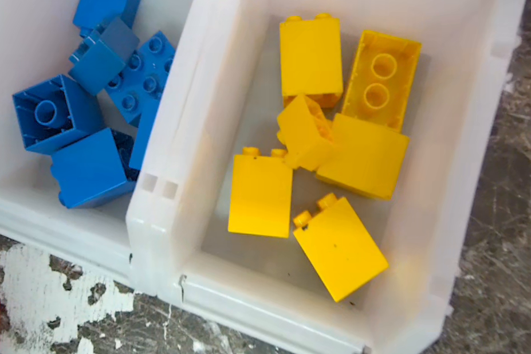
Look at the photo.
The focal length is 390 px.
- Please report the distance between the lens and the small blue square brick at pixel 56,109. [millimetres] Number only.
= 213
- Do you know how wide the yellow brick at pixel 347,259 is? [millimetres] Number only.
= 31
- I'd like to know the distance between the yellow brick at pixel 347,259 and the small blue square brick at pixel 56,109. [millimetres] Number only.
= 172
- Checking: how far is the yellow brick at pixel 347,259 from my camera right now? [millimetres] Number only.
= 192
